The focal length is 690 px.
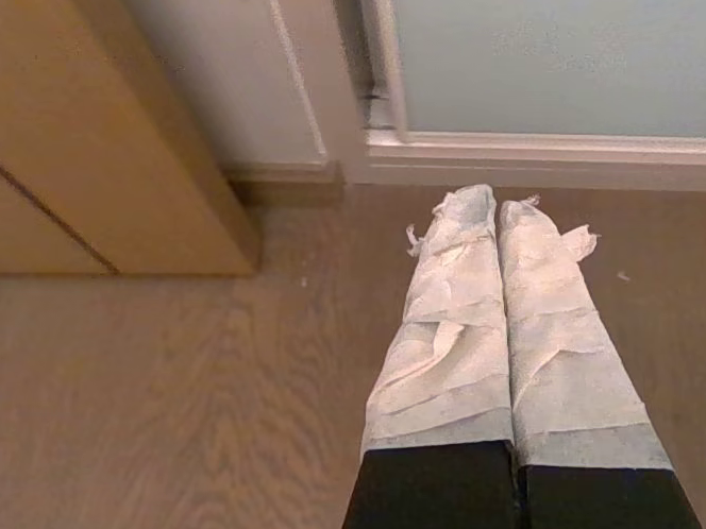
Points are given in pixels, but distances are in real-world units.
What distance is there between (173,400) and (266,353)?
0.106 meters

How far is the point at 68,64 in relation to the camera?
0.454 meters

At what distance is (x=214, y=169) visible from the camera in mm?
631

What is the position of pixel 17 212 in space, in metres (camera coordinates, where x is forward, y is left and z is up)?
(0.657, 0.302, 0.047)

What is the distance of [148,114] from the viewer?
0.500 metres

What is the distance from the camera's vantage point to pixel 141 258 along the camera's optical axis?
73.9 centimetres

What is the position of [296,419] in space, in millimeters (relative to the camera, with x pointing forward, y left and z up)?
(716, 56, -157)

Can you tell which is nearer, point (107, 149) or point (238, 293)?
point (107, 149)

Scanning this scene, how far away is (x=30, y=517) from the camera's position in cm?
71.9

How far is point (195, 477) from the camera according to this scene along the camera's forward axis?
27.89 inches

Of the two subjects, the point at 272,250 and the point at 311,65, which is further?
the point at 272,250

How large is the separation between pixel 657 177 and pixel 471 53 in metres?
0.285

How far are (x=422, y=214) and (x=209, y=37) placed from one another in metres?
0.311

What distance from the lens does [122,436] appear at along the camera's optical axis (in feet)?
2.416

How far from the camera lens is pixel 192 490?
704 mm

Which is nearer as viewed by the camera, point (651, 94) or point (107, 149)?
point (107, 149)

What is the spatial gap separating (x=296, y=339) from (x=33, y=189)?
0.951 ft
